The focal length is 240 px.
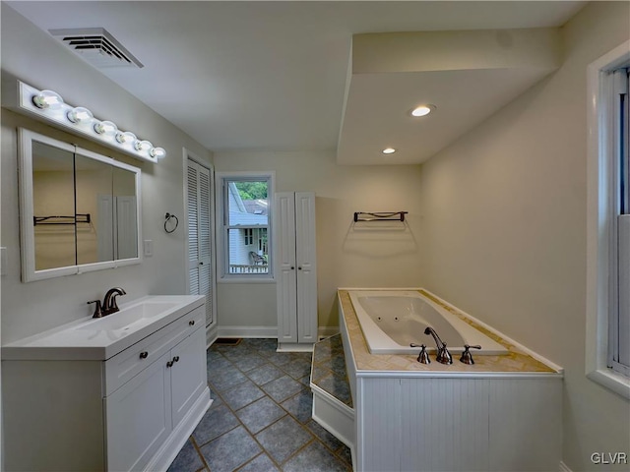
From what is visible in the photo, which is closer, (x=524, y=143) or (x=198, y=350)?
(x=524, y=143)

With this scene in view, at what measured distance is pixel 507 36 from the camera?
124 centimetres

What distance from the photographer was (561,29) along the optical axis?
4.00 ft

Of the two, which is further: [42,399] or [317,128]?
[317,128]

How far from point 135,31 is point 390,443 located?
2.53 metres

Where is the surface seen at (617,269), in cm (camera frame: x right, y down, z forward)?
(128, 14, 103)

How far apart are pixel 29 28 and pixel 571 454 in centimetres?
336

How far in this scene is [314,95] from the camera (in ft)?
6.21

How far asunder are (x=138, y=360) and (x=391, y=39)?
6.87 feet

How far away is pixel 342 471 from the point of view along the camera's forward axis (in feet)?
4.57

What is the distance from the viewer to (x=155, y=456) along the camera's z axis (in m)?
1.34

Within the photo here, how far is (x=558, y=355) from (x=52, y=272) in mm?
2636

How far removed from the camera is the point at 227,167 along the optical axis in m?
3.20

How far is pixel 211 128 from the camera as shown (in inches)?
97.3

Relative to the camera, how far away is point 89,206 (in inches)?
58.8

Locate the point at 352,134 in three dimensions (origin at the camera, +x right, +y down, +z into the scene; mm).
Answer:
(318, -856, 2057)

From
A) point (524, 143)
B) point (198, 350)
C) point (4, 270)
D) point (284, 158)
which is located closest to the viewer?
point (4, 270)

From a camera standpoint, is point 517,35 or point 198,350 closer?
point 517,35

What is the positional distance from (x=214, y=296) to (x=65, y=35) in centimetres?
261

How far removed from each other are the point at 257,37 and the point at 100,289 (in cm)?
176

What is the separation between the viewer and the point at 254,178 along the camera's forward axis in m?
3.27

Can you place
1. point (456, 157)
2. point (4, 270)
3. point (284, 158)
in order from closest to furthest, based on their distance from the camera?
point (4, 270) → point (456, 157) → point (284, 158)

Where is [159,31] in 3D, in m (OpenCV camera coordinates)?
(-0.80, -1.06, 1.27)
